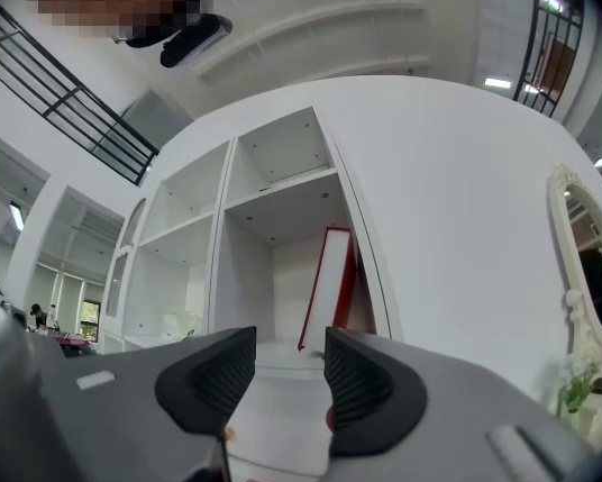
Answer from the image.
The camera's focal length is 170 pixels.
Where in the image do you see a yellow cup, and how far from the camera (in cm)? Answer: This photo doesn't show any yellow cup.
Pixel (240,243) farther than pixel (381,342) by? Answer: ~32.8 cm
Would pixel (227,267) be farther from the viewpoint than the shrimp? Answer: I don't see the shrimp anywhere in the frame.
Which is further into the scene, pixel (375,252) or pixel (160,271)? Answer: pixel (160,271)
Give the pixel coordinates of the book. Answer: (333,284)
